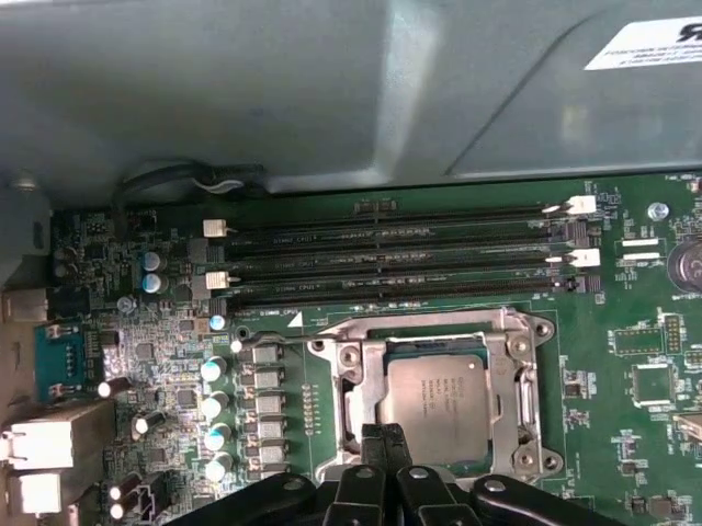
Q1. Give me the depth of pixel <513, 125>. Answer in a sentence.
A1. Along the camera's viewing axis, pixel <513, 125> is 117 millimeters out.

Q2. What's the distance to pixel <97, 332> from the camera position? Answer in a sentence.
A2. Seen from the camera, pixel <97, 332> lies at a depth of 186 millimeters.

Q3. If I drew a straight line from pixel <389, 363> to pixel <462, 156>, how long would it be? Answer in a sentence.
A3. The estimated distance from pixel <462, 156> to pixel <389, 363> is 85 millimeters.

